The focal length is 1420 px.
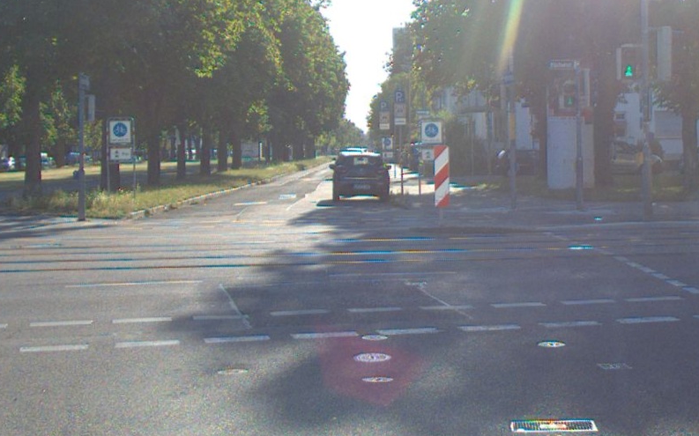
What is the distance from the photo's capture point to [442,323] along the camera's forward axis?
12.1m

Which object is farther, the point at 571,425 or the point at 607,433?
the point at 571,425

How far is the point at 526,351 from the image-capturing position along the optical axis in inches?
420

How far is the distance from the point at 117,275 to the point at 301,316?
181 inches

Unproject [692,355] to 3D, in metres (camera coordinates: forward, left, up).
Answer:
(10.35, -2.52, -0.96)

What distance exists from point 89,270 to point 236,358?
24.3ft

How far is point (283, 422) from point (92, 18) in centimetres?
2957

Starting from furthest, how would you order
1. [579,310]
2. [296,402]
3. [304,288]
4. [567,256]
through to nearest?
[567,256] > [304,288] > [579,310] > [296,402]

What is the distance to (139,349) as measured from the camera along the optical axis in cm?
1109

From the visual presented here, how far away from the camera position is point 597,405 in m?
8.54

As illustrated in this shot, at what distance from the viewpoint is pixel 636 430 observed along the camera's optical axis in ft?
25.7

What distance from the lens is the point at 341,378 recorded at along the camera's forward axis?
31.6 ft

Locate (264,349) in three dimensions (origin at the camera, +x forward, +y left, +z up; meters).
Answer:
(11.01, 0.64, -0.96)

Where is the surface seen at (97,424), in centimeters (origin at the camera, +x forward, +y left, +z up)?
(837, 145, -113)

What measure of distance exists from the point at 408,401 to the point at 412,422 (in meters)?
0.62

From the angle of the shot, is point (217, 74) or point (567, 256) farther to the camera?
point (217, 74)

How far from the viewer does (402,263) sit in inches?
679

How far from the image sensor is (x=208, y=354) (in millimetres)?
10821

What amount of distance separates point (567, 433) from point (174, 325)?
216 inches

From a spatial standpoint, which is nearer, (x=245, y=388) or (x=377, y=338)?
(x=245, y=388)

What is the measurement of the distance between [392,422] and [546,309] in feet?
16.5

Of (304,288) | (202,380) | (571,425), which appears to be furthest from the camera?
(304,288)

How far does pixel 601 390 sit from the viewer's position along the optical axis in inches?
354
